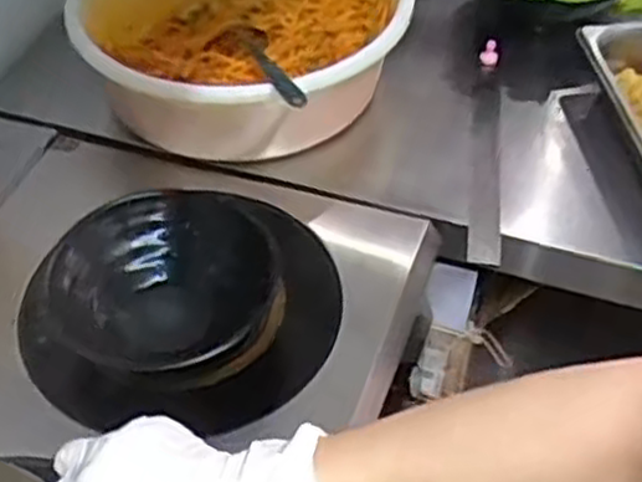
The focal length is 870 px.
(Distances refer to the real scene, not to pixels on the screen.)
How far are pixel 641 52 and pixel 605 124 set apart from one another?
11.7cm

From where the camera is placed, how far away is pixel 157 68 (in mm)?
850

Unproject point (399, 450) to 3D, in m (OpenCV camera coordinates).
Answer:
(0.038, 0.104, 0.434)

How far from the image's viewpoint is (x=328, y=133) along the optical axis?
2.997ft

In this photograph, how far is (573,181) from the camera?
906 millimetres

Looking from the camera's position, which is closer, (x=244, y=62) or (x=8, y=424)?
(x=244, y=62)

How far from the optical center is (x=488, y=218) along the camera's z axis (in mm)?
859

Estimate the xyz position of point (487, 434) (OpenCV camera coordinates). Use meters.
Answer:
(0.079, 0.093, 0.425)

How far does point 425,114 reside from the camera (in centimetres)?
93.9

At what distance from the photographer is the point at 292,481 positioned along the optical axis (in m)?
0.442

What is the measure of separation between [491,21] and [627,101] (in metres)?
0.210

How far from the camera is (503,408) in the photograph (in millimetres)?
433

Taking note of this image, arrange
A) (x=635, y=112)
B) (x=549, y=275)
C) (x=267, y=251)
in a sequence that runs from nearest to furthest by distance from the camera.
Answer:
1. (x=267, y=251)
2. (x=549, y=275)
3. (x=635, y=112)

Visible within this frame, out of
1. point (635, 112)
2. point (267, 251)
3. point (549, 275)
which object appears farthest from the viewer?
point (635, 112)

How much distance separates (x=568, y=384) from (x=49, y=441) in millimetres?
723

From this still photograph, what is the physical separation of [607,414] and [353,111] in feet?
1.848

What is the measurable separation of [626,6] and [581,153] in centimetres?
22.4

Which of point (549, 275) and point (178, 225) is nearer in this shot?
point (178, 225)

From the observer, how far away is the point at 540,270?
842mm

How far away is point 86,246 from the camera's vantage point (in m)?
0.698

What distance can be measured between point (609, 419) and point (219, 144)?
57.4cm

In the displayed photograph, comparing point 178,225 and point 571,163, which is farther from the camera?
point 571,163

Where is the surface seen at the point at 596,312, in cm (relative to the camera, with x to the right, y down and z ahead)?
(25.7, 6.8, 85.3)
